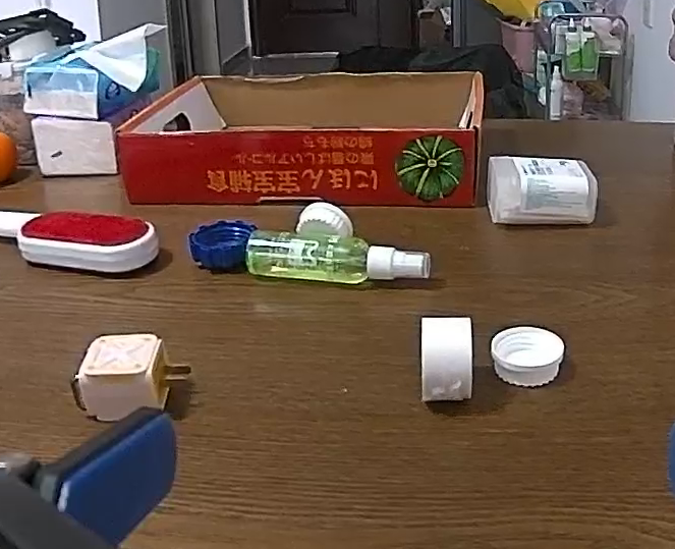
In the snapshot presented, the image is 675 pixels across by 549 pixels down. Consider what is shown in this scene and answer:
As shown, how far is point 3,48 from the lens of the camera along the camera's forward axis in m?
0.828

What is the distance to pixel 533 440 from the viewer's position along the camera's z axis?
370 mm

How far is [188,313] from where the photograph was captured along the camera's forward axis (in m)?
0.508

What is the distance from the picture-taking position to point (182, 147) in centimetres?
65.5

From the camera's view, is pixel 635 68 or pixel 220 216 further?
pixel 635 68

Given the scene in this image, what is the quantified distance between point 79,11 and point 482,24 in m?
1.705

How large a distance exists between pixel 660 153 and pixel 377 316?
435 mm

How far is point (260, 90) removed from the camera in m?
0.852

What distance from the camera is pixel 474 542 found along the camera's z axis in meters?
0.313

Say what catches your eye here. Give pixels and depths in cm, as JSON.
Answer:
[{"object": "red lint brush", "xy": [71, 238], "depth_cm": 56.6}, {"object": "beige plug adapter", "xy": [122, 376], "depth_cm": 39.2}, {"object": "white pill bottle", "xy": [542, 190], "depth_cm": 57.6}, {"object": "open red cardboard box", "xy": [300, 170], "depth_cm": 64.9}, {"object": "green spray bottle", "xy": [326, 259], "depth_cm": 51.9}, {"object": "blue cap", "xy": [222, 243], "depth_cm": 56.2}]

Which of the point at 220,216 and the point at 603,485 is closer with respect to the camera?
the point at 603,485

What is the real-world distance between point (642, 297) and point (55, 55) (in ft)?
2.112

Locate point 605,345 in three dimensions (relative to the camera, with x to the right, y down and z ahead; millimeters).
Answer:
(161, 44, 438)

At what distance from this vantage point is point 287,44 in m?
4.980

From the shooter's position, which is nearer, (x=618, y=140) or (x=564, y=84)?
(x=618, y=140)

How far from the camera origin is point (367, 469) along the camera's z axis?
0.363 meters

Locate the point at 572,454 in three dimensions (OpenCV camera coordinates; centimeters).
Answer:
(11.5, 9.1, 35.7)

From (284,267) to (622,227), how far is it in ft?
0.908
